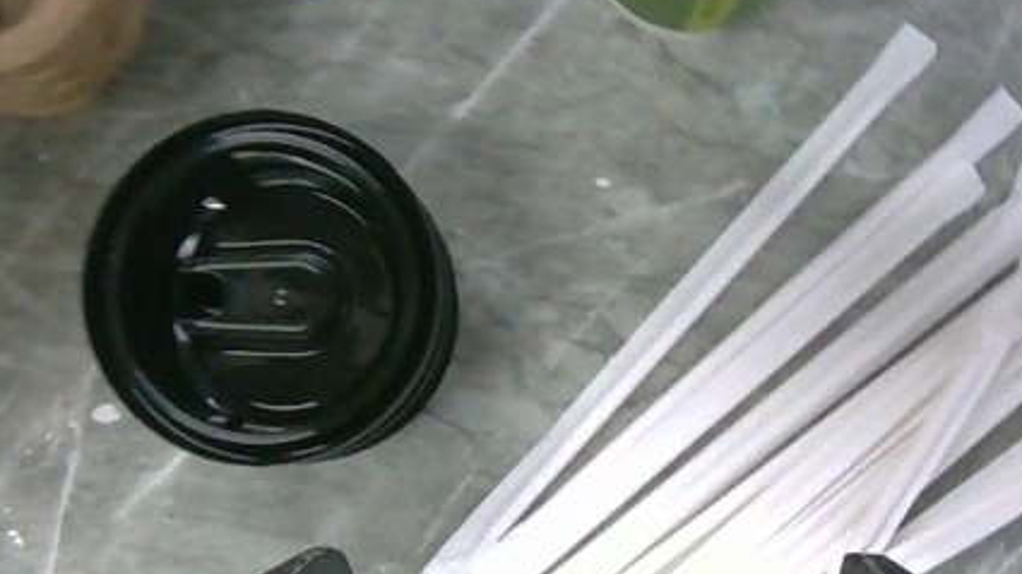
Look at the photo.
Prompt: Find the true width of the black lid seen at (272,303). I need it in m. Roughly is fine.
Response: 0.09

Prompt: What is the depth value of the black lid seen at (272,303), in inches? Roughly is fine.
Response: 11

